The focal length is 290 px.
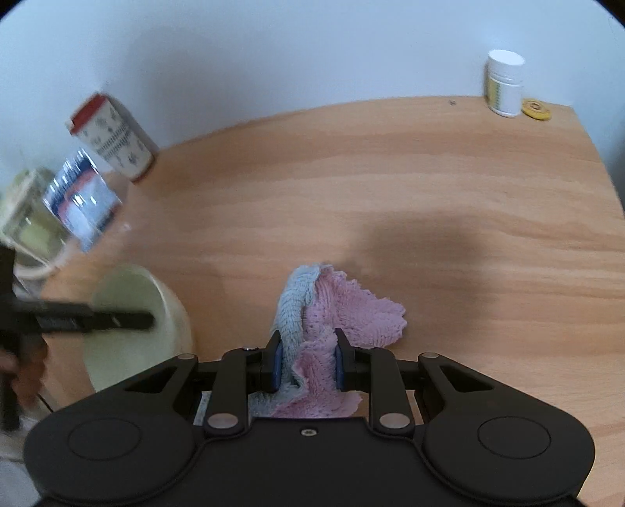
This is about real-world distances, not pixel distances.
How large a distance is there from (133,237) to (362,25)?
39.7 centimetres

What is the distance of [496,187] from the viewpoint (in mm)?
199

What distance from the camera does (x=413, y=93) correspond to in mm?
277

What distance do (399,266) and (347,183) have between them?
9.9 centimetres

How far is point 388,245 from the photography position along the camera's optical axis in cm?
21.9

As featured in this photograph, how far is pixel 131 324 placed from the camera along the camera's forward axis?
8.67 inches

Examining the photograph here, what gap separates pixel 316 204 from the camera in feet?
0.868

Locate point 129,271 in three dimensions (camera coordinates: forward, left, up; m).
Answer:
(0.217, 0.150, -0.002)

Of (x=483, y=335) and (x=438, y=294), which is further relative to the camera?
(x=438, y=294)

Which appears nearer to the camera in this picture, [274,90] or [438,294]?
[438,294]

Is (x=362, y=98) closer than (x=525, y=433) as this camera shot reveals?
No

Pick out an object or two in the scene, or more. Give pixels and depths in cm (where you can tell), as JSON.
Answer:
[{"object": "yellow cap", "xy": [537, 109]}, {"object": "red lid", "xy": [88, 113], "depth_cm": 30.6}, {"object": "glass jar", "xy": [27, 218]}, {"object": "white pill bottle", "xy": [504, 88], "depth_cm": 19.3}, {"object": "blue-white packet", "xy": [79, 199], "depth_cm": 38.5}]

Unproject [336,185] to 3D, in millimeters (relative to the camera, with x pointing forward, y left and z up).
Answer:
(266, -27, 78)

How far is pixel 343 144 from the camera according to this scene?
0.287 metres

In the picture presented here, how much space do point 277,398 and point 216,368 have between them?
3.1cm

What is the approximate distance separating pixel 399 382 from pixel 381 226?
6.78 inches

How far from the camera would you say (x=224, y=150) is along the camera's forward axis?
1.211 ft

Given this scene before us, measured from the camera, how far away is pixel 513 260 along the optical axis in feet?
0.562
